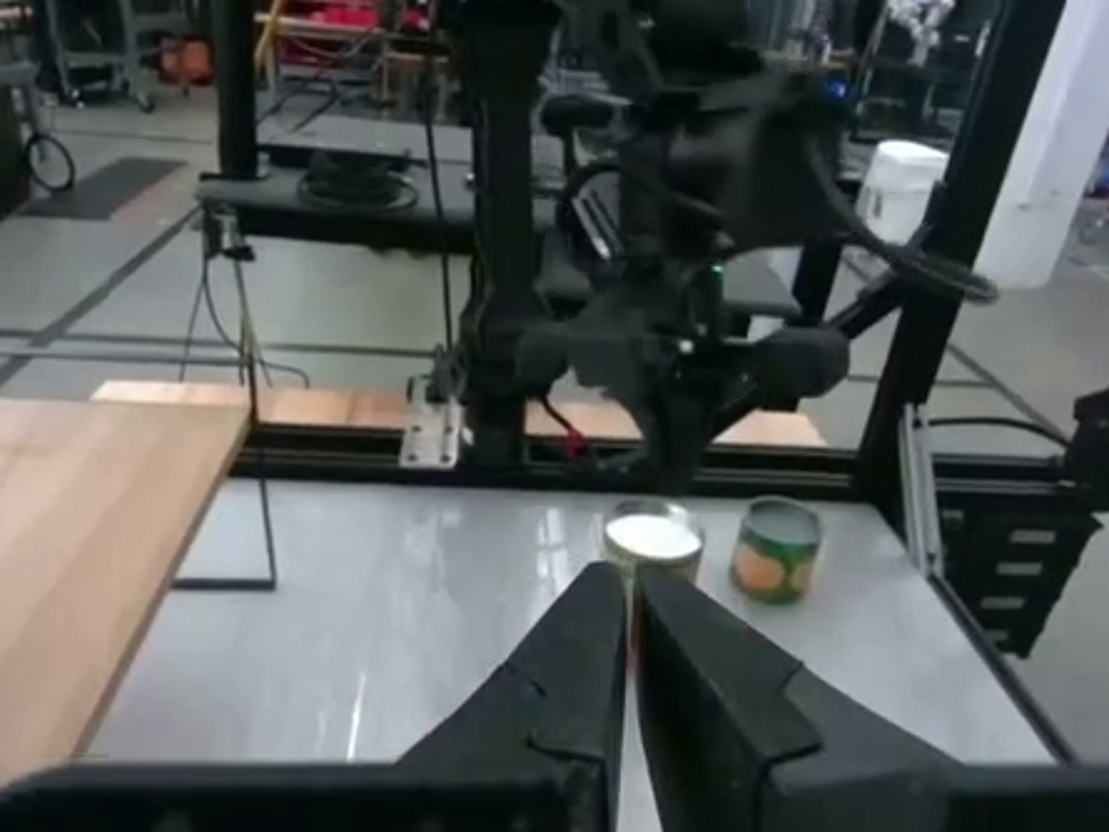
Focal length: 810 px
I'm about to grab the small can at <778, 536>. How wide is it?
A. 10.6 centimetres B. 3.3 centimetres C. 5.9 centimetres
C
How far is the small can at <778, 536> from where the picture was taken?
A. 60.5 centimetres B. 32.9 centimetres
A
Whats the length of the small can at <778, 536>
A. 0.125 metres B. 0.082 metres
B
